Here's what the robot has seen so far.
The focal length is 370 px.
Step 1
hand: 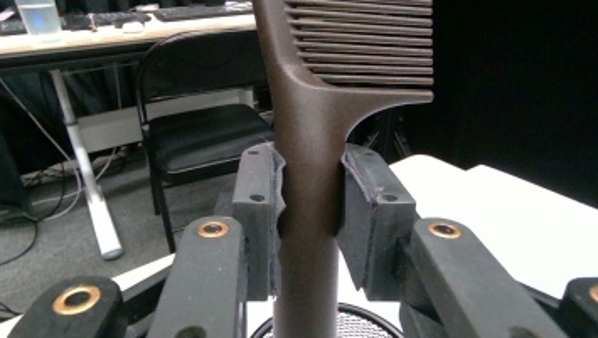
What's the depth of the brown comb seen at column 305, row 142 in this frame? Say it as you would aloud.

ten centimetres

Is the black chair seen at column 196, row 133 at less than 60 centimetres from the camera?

no

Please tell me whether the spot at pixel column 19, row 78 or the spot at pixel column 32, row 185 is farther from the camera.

the spot at pixel column 32, row 185

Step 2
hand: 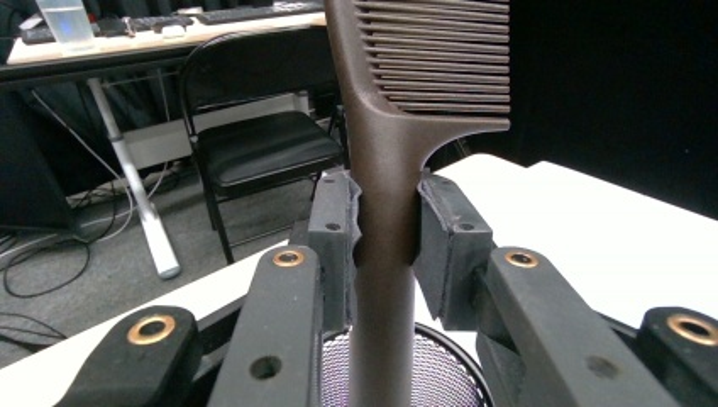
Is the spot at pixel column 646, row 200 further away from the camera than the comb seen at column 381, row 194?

yes

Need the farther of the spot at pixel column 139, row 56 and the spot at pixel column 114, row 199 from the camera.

the spot at pixel column 114, row 199

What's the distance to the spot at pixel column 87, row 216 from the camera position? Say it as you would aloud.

one hundred fifty-nine centimetres

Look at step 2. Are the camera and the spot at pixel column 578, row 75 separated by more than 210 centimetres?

no

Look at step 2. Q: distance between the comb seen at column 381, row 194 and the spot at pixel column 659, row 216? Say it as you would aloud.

forty-five centimetres

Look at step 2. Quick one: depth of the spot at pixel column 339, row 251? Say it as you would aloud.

eight centimetres

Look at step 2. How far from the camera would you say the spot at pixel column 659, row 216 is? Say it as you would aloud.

forty centimetres

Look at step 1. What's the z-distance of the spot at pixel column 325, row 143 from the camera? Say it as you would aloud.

ten centimetres

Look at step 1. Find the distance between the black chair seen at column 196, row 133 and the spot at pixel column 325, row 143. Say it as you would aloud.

one hundred thirteen centimetres

